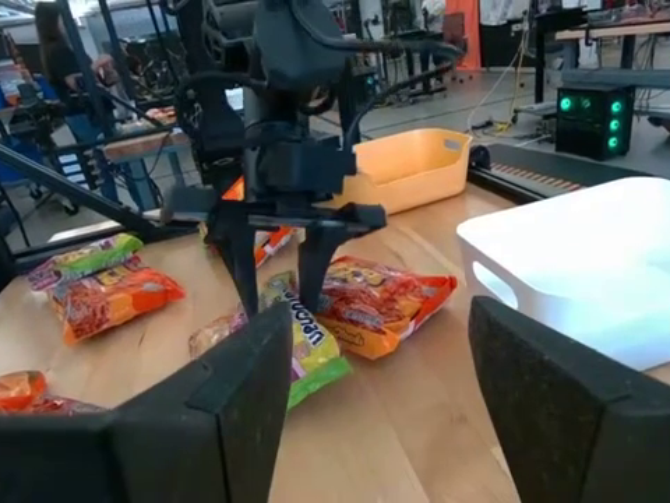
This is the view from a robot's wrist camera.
Q1. At what distance from the camera does the point at (176, 343) appear? Give it in feet. Tell me briefly.
A1. 1.4 ft.

Q2. How far do you reckon the point at (638, 140) is from the point at (422, 391)? Give it in feet. Tell me briefly.
A2. Just about 13.8 ft.

Q3. Farther one, the point at (152, 148) or the point at (606, 115)? Tell me briefly.
A3. That's the point at (606, 115).

Q4. Looking at this photo, what's the depth of the point at (422, 391)? Give it in feet. Tell me briefly.
A4. 1.1 ft from the camera.

Q5. Compute the depth of the point at (507, 78) in camera coordinates. Give it in feet. Tell me briefly.
A5. Looks like 15.7 ft.

Q6. So is the point at (638, 140) further from the camera than 8 ft, would you say?
A6. yep

Q7. depth of the point at (667, 147)
Give it in feet. Tell me briefly.
A7. Looks like 11.2 ft.

Q8. Determine the distance from the point at (176, 343) to the point at (667, 147). Give it in feet. Tell me briefly.
A8. That's roughly 13.4 ft.

